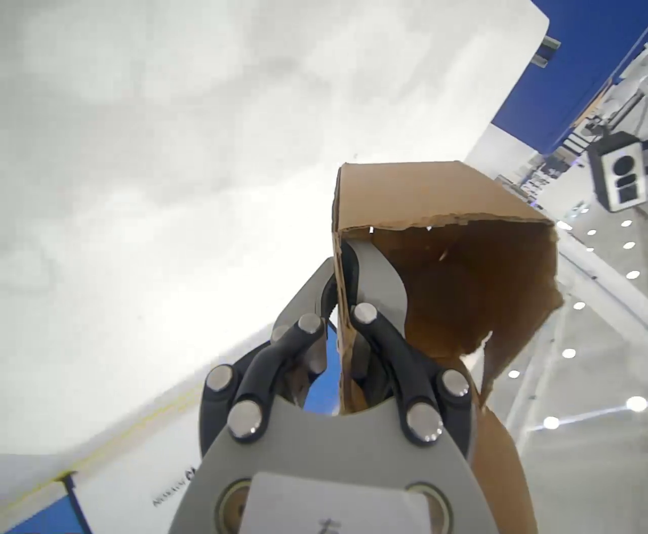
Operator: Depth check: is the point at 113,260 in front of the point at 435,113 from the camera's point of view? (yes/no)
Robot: yes
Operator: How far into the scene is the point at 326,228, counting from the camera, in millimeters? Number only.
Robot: 401
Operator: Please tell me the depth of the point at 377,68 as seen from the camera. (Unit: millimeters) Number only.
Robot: 223
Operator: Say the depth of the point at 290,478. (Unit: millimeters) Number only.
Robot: 49
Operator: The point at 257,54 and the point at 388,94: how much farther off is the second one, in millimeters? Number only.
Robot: 111
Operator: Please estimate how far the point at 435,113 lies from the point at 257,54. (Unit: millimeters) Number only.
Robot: 297
